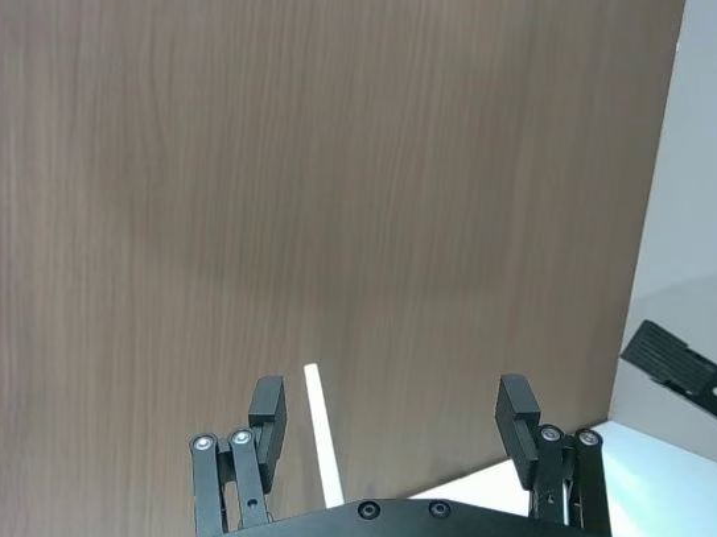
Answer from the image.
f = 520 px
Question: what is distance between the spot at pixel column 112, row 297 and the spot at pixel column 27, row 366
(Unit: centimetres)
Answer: 5.5 cm

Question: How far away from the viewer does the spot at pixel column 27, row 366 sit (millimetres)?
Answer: 276 mm

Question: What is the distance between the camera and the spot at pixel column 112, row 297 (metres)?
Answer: 0.298 m

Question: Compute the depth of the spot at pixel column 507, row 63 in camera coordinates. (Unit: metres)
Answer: 0.454 m

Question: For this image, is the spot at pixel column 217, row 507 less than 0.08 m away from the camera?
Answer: nope

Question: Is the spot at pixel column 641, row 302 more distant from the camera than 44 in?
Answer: nope

